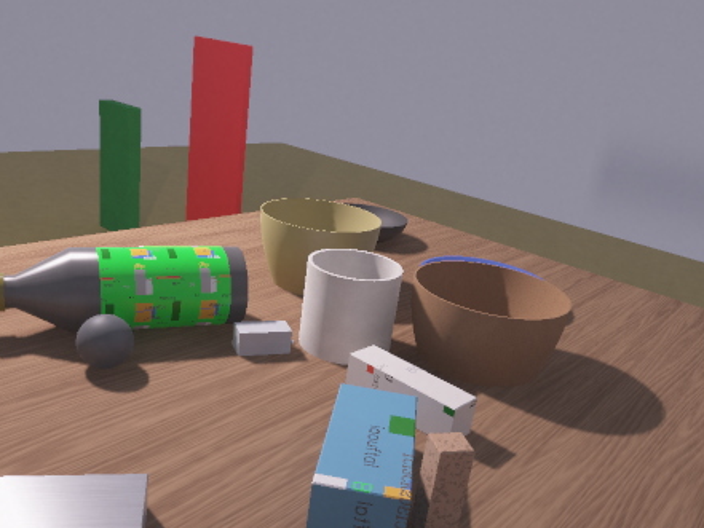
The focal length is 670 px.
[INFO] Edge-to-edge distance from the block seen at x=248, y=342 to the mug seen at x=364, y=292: 0.5 inches
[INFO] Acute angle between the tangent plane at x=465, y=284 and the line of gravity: 8°
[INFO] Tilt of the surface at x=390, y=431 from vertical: 90°
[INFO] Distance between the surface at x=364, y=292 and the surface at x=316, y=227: 9.8 inches
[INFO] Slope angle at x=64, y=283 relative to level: 62°
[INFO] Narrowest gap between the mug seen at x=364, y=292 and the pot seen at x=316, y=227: 0.8 inches
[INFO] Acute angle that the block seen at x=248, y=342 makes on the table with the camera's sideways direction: 21°
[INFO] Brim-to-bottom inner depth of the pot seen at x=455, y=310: 2.4 inches
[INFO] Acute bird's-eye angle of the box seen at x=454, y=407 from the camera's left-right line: 43°
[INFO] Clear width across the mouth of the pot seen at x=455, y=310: 5.2 inches
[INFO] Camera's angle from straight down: 72°
